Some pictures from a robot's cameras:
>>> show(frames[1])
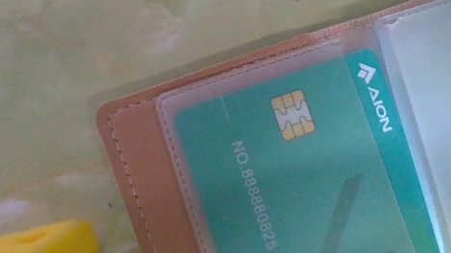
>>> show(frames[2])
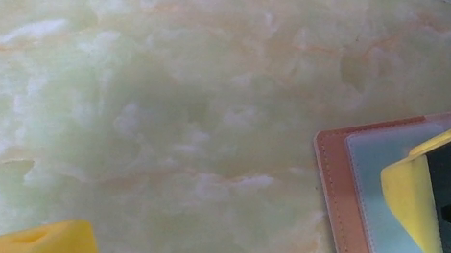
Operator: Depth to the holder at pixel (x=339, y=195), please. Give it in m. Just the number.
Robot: 0.175
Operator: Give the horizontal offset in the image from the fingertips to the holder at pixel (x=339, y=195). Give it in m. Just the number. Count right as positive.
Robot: +0.026
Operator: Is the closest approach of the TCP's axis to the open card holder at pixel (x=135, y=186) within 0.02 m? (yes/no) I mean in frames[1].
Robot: No.
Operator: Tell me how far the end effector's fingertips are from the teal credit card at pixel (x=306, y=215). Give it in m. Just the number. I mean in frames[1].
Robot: 0.008
